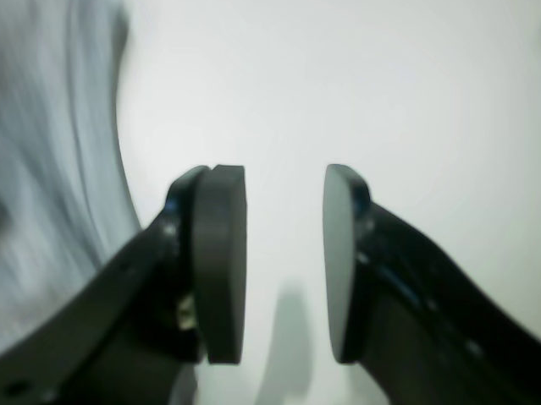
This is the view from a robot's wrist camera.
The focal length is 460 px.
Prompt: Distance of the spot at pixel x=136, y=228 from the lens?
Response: 219 mm

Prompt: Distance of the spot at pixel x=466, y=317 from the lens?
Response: 63 mm

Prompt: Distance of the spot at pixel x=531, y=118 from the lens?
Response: 238 mm

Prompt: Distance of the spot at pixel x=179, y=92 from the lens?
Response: 228 mm

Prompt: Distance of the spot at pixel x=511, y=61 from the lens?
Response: 242 mm

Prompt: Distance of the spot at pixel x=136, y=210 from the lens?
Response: 219 mm

